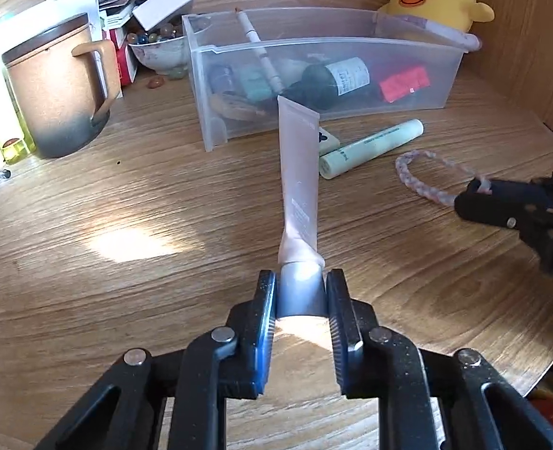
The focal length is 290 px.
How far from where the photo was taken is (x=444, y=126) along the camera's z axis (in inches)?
9.33

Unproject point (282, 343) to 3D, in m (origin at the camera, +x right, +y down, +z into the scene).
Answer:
(0.002, 0.051, 0.120)

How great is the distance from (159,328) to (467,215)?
0.572 feet

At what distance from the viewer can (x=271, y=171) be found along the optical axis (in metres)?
0.19

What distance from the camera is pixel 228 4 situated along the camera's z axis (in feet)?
1.07

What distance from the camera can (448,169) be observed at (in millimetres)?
195

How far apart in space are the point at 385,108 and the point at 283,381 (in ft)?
0.78

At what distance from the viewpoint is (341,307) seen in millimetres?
93

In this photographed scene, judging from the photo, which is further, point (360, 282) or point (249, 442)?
point (360, 282)

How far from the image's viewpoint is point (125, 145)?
21.8cm

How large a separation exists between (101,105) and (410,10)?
1.331 ft

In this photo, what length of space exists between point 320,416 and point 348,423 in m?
0.01

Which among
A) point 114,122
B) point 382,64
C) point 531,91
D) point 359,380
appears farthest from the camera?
point 531,91

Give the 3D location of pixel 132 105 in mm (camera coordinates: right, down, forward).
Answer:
(-155, -122, 265)

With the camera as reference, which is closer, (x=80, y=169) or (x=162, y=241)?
(x=162, y=241)

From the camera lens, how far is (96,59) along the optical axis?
0.18m

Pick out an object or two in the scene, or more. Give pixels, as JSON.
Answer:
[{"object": "clear bin", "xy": [317, 50]}, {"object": "brown mug", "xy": [58, 88]}, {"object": "pink tube", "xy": [298, 165]}]

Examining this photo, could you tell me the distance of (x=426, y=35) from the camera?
24.3 centimetres
